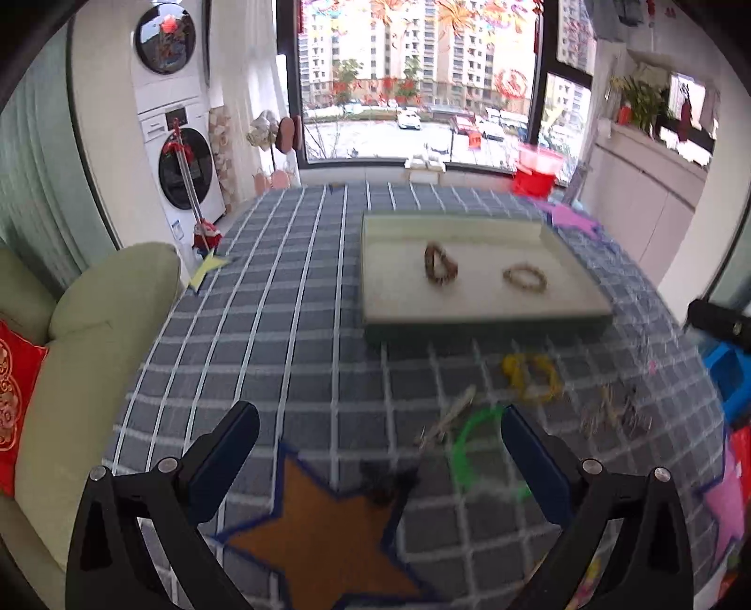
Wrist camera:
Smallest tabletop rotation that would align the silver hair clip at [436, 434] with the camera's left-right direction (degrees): 40
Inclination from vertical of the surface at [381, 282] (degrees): 89
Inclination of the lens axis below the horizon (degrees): 44
